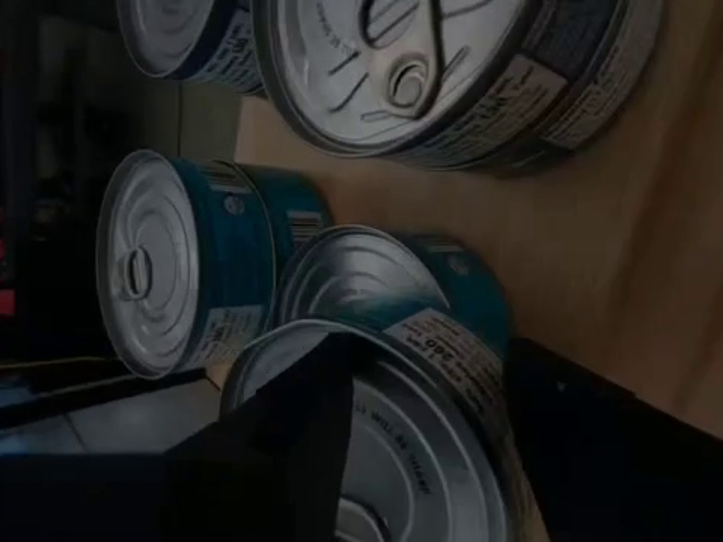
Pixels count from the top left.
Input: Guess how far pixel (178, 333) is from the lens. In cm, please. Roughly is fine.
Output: Somewhere near 18 centimetres.
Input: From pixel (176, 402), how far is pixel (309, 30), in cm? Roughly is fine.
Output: About 253 centimetres.
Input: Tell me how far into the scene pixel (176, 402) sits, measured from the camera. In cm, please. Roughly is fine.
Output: Estimated at 240 centimetres.
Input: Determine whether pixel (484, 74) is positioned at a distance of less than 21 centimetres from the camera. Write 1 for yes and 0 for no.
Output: 1
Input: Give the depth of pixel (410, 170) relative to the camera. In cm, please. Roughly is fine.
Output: It's about 18 centimetres away.
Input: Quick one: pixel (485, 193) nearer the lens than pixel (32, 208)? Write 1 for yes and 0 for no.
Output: 1
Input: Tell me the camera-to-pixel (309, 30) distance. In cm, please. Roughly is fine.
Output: 12 centimetres or so.
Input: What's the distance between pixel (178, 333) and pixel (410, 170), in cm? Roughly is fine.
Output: Just about 10 centimetres.
